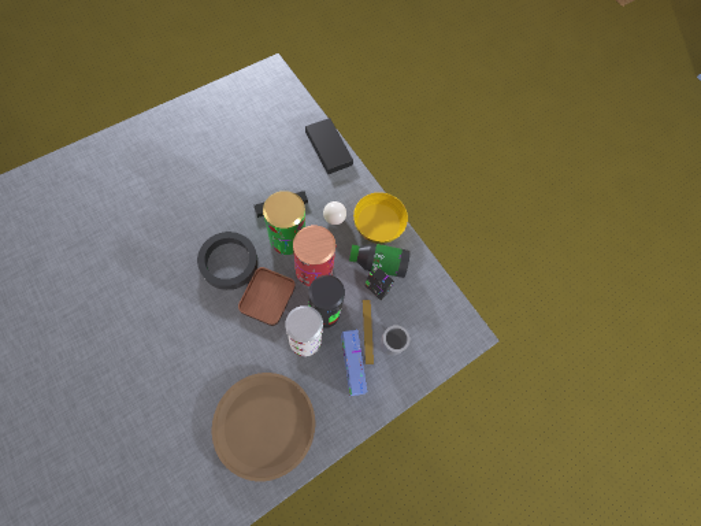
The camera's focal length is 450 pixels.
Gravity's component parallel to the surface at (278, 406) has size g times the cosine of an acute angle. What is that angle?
90°
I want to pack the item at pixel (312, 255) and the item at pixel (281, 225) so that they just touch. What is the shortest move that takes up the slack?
0.4 inches
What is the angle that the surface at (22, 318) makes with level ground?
0°
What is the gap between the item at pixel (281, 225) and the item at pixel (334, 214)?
1.6 inches
